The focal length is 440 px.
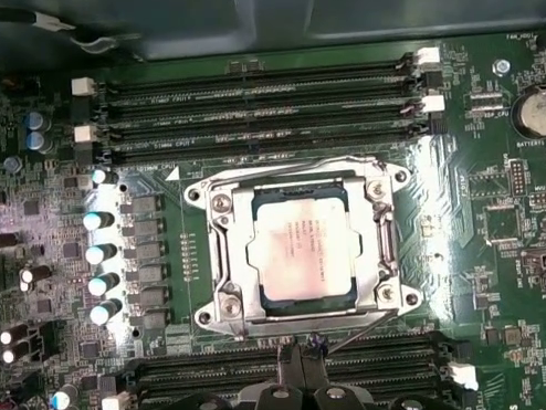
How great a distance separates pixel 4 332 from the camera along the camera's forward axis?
0.19m

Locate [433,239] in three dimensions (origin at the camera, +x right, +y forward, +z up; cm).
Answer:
(7.5, 20.3, -1.6)

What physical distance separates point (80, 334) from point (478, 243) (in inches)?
7.45

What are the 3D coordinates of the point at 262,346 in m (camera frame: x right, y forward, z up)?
(-0.005, 0.202, -0.065)

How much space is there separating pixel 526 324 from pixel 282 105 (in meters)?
0.15

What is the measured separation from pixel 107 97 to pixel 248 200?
0.08 m

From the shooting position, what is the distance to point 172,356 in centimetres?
20.3

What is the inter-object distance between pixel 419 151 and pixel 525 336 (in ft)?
0.33

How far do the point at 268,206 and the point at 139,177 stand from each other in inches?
2.42

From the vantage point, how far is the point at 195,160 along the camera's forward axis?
202 mm

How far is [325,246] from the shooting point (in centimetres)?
19.5

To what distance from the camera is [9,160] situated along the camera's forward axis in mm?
200

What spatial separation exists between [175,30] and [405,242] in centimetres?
13.8

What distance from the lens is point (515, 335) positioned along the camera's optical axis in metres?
0.20

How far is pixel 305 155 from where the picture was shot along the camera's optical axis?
7.93 inches

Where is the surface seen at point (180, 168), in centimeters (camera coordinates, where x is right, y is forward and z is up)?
(-4.3, 20.3, 1.7)

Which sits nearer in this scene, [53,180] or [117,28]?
[117,28]

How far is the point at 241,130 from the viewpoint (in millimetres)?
200

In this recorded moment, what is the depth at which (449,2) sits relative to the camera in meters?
0.17

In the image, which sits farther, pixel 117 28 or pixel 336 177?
pixel 336 177

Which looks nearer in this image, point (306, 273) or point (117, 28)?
point (117, 28)
